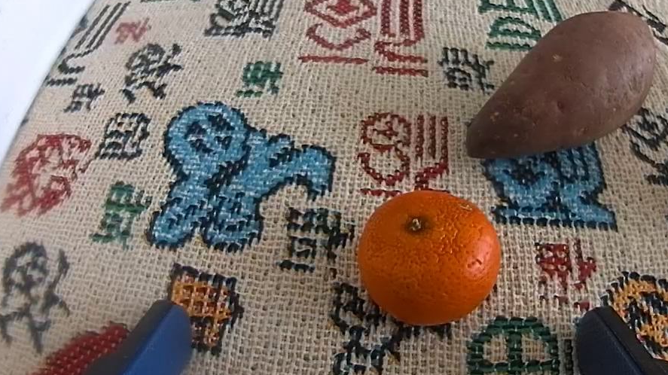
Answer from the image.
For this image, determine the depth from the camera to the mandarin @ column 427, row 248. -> 100 mm
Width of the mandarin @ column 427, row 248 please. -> 32 mm
